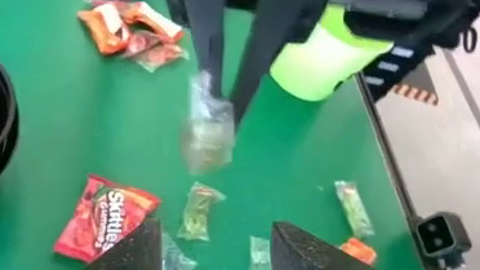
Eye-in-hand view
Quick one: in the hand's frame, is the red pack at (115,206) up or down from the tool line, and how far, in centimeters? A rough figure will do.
down by 12cm
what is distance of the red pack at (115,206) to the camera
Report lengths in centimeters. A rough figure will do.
about 40cm
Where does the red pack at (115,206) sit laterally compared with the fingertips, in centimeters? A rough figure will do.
left by 7cm
